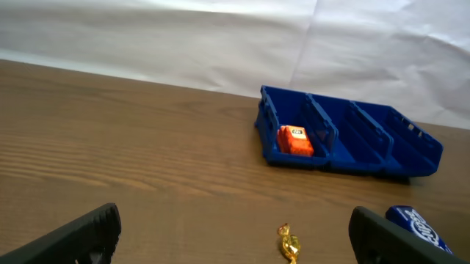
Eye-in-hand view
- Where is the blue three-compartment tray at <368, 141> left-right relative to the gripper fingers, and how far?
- right by 23.0 cm
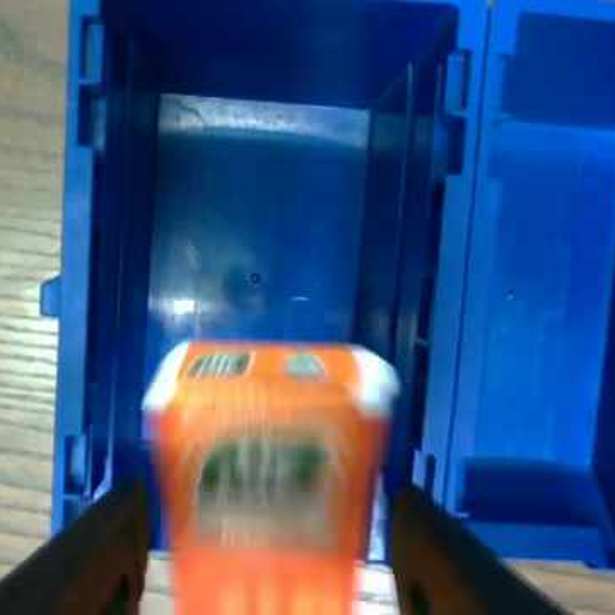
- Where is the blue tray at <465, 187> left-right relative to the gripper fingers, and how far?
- right by 4.4 cm
